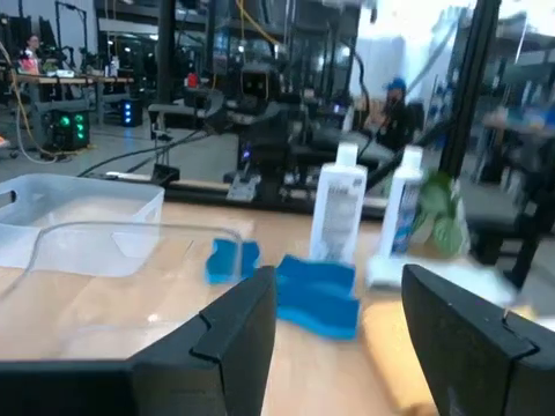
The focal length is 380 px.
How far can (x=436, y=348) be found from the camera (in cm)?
8.2

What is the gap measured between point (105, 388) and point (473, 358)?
0.062 m

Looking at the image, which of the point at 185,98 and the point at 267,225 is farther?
the point at 185,98

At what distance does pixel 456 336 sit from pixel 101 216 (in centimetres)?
60.5

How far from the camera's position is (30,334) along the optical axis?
0.356m

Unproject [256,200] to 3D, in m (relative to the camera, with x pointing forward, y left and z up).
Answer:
(0.758, 0.041, 0.015)

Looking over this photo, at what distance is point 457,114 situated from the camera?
27.49 inches

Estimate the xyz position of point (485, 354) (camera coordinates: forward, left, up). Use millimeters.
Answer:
(63, -37, -26)

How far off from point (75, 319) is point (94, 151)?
4.527m

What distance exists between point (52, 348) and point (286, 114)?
41.5 cm

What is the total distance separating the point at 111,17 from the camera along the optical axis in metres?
4.622

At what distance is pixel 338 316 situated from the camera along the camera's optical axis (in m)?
0.389

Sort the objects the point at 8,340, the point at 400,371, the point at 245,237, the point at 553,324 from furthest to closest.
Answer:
the point at 245,237 → the point at 553,324 → the point at 8,340 → the point at 400,371

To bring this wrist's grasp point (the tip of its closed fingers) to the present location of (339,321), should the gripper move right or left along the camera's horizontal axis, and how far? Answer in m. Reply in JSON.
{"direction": "right", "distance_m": 0.047}

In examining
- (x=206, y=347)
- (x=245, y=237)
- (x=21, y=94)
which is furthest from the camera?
(x=21, y=94)

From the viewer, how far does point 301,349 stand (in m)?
0.364

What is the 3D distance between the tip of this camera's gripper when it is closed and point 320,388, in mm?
248

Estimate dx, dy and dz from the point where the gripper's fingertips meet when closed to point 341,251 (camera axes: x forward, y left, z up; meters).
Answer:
(0.405, -0.072, -0.040)

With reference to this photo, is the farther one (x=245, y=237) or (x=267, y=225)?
(x=267, y=225)

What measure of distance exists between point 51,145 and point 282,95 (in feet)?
15.054

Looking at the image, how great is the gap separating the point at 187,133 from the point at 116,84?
434.6cm

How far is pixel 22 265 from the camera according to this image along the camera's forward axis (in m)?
0.461

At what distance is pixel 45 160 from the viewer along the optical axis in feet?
13.151

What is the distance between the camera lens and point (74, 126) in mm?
4502

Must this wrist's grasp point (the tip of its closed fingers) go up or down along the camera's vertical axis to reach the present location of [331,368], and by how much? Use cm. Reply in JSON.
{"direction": "down", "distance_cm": 12.8}

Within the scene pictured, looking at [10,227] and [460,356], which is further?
[10,227]

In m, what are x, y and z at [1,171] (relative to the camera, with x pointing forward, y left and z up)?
(3.517, 2.473, 0.327)
